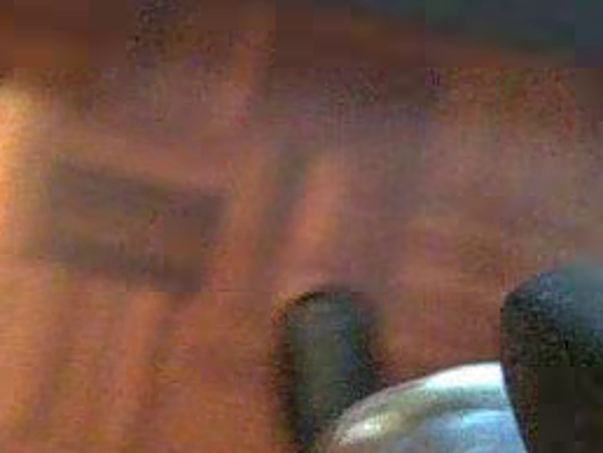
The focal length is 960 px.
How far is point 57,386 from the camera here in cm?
65.5

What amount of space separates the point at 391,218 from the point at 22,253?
26.6 cm

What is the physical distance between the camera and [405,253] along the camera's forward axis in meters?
0.69

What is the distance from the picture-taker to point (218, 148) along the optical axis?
2.223 ft

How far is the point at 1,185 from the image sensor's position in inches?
25.90

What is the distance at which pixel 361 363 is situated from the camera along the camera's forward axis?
2.120ft

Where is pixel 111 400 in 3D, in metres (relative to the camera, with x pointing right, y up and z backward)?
(-0.137, -0.125, -0.660)

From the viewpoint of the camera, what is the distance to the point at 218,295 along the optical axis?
672 mm

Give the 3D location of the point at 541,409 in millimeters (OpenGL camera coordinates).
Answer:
(24, -19, -100)

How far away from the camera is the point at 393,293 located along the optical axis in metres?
0.69

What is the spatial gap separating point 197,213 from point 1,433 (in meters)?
0.21

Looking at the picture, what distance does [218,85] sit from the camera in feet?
2.23

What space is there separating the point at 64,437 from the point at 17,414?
38mm

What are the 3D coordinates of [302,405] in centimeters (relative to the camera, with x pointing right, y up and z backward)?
(-0.1, -12.0, -63.9)

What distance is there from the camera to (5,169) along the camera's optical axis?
2.162ft
